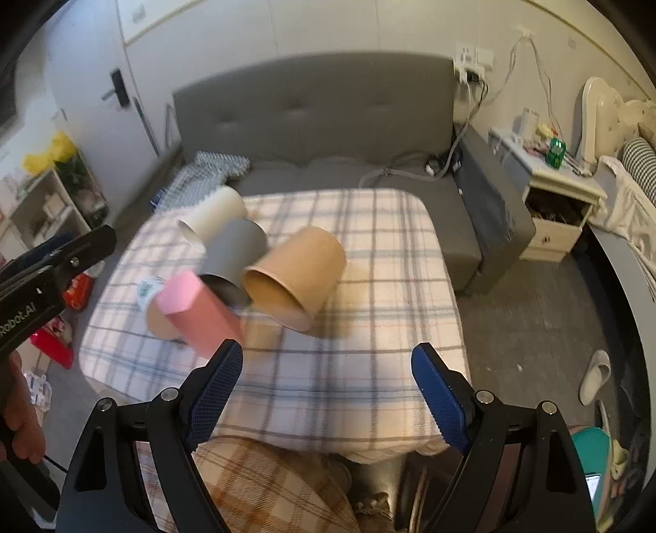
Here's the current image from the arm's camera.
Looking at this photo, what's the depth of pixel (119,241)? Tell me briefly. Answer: The range from the camera to pixel (119,241) is 70.9 cm.
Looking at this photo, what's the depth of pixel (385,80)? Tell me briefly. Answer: The range from the camera to pixel (385,80) is 67.1 cm.
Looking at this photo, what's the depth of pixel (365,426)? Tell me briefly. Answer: The range from the camera to pixel (365,426) is 20.5 cm.
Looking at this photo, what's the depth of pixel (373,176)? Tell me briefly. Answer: The range from the camera to pixel (373,176) is 82.8 cm.
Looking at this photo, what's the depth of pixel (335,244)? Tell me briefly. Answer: The range from the camera to pixel (335,244) is 27.1 cm.
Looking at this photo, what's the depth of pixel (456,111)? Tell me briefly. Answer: The range from the camera to pixel (456,111) is 76.5 cm.
